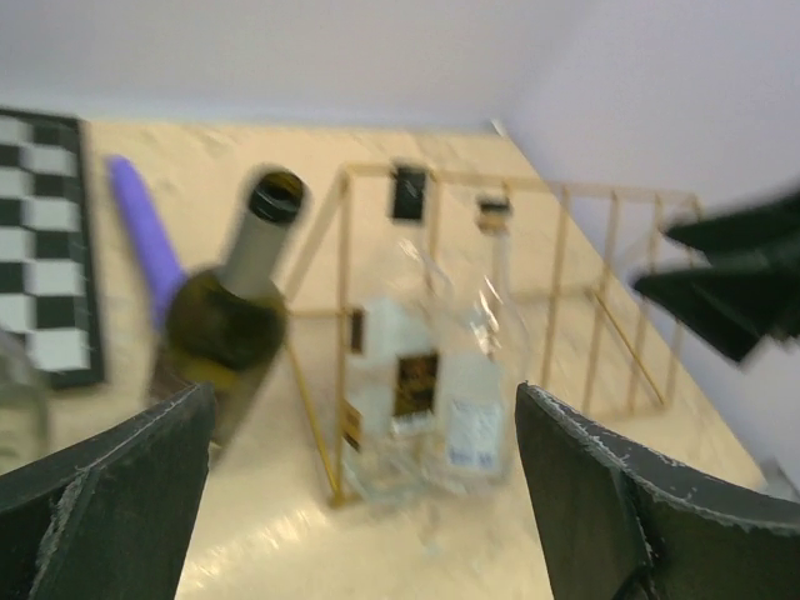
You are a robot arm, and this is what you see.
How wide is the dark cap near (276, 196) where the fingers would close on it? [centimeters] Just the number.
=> 2.2
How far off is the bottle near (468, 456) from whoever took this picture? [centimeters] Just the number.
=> 45.6
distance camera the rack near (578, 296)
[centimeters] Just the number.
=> 81.3
